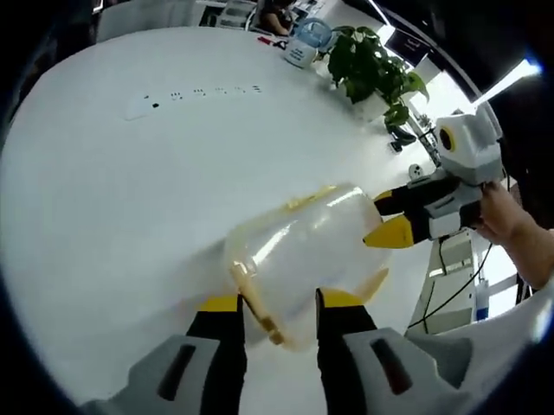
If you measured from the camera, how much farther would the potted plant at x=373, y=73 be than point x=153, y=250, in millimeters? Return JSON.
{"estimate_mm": 210}

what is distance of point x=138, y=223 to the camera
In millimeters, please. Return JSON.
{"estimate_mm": 144}

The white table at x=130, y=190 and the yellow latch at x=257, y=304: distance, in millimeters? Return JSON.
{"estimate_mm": 176}

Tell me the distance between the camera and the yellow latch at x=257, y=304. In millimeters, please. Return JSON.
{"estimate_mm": 109}

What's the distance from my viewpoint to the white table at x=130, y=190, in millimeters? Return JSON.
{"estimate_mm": 150}

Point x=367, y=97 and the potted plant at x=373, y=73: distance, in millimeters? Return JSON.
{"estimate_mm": 86}

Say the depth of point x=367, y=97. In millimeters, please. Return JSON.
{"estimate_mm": 432}

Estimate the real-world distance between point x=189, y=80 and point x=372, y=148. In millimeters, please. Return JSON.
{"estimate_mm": 488}

